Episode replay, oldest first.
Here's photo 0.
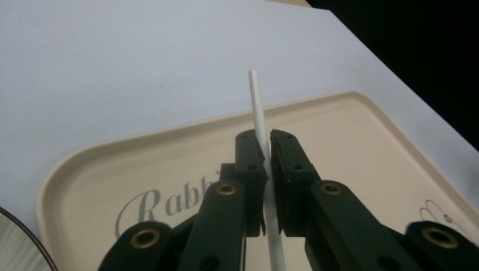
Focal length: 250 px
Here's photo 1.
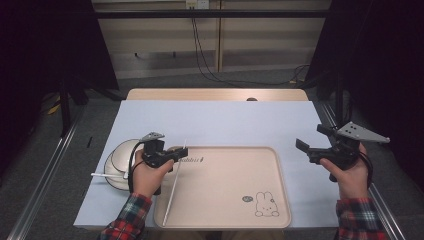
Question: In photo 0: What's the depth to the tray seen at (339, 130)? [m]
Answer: 0.290m.

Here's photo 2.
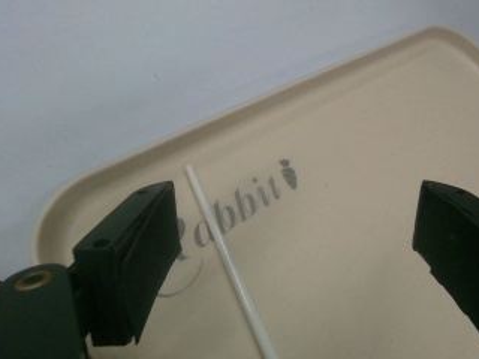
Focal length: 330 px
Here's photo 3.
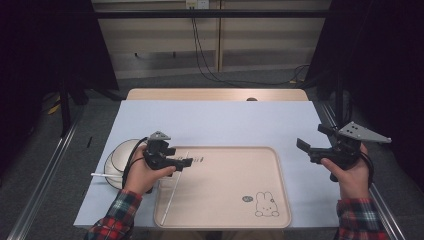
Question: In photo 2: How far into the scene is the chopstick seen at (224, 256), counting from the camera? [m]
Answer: 0.157m.

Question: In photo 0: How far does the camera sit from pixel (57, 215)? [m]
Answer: 0.129m.

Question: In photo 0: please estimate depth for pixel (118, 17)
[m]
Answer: 0.250m.

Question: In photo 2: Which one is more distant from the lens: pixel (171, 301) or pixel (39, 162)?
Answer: Pixel (39, 162).

